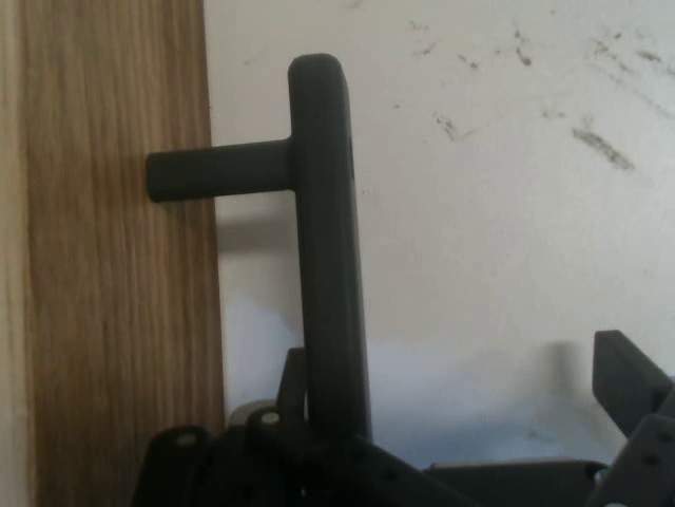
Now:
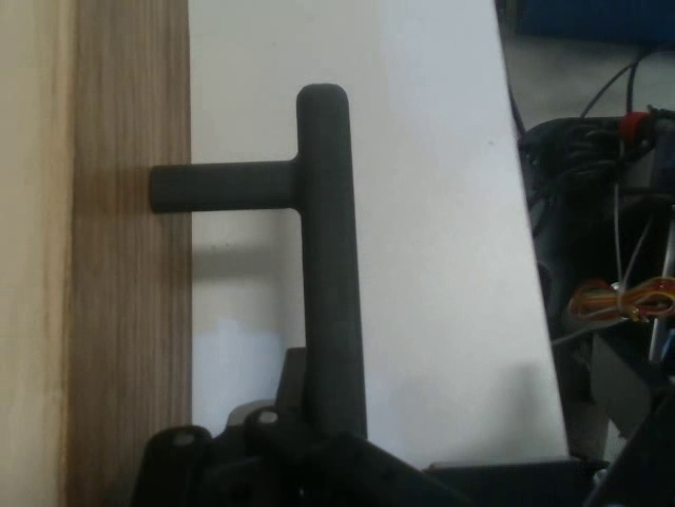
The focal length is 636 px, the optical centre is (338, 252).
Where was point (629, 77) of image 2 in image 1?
out of view
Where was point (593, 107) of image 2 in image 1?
out of view
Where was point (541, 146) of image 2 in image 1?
out of view
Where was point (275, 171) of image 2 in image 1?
moved
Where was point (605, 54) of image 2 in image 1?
out of view
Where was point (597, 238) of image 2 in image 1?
out of view
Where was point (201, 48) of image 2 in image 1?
out of view
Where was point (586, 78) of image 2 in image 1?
out of view
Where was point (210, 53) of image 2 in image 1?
out of view
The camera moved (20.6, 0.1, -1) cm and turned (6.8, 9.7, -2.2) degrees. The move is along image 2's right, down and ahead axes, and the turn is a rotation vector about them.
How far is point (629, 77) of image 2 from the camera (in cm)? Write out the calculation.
Match in image 1: out of view, so can't triangulate
Depth: about 75.8 cm
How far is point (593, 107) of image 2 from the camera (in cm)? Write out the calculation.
Match in image 1: out of view, so can't triangulate
Depth: about 76.1 cm
